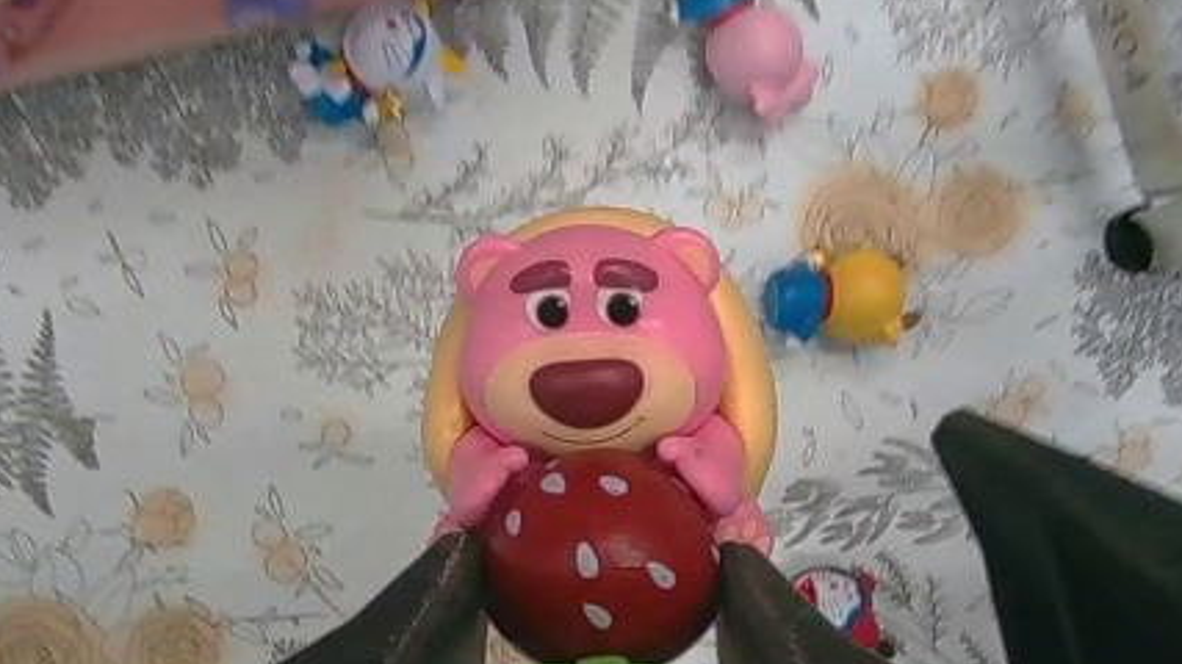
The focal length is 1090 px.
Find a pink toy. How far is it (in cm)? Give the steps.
Pixel: (757, 59)
Edges: (712, 78), (778, 11)
Span in the image = sqrt((778 - 712)^2 + (78 - 11)^2) = 94 px
Actual span: about 2.7 cm
Depth = focal length * actual span / span in the image = 1090 * 2.7 / 94 = 31.3 cm
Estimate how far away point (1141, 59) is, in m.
0.319
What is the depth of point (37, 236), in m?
0.323
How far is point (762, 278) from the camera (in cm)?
35.2
